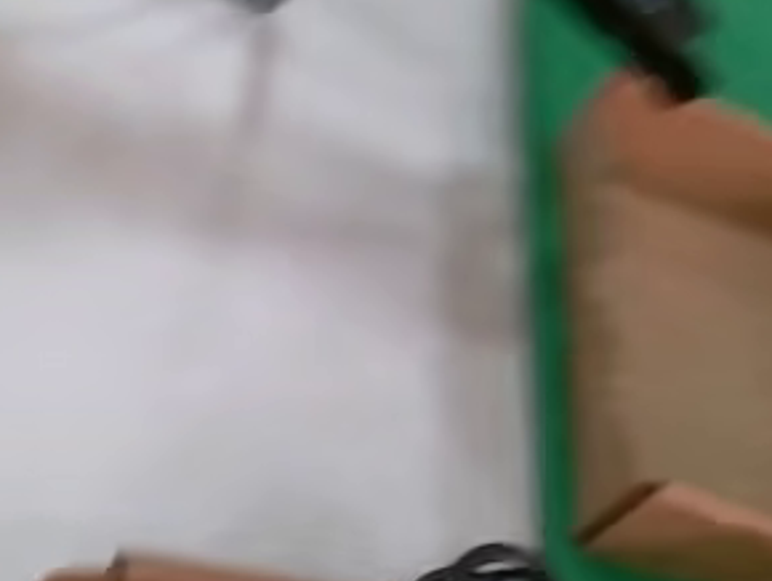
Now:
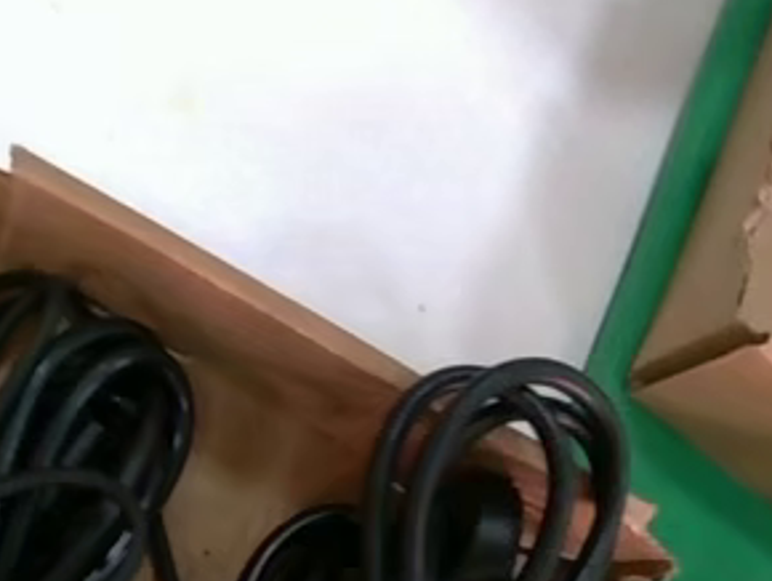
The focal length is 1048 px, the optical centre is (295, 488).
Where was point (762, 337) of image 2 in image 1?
[659, 484]
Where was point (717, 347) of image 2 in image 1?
[630, 501]
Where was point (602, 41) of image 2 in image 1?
[451, 297]
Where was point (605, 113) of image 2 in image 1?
[474, 349]
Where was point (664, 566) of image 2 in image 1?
out of view
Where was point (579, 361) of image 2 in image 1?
[532, 539]
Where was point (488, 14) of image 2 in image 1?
[365, 310]
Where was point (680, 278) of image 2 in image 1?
[581, 455]
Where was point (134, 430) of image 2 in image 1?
out of view
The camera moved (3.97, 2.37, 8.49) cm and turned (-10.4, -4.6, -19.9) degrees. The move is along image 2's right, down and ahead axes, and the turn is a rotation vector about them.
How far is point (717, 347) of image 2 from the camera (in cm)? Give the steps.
Same point in image 1: (630, 501)
Lens distortion: small
With the camera's turn undone = (630, 501) rotated by (10.4, 4.6, 19.9) degrees = (733, 443)
Disparity in y = 443 − 347 = 96 px
Pixels from centre = 443 − 488 = -45 px
Depth = (focal length × move down − pixels from centre × move ahead) / disparity = (1048 × 2.37 − (-45) × 8.49) / 96 = (2483.76 − (-382.05)) / 96 = 2865.81 / 96 = 29.9 cm
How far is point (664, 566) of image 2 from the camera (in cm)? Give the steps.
Same point in image 1: out of view, so can't triangulate
Depth ≈ 26.8 cm
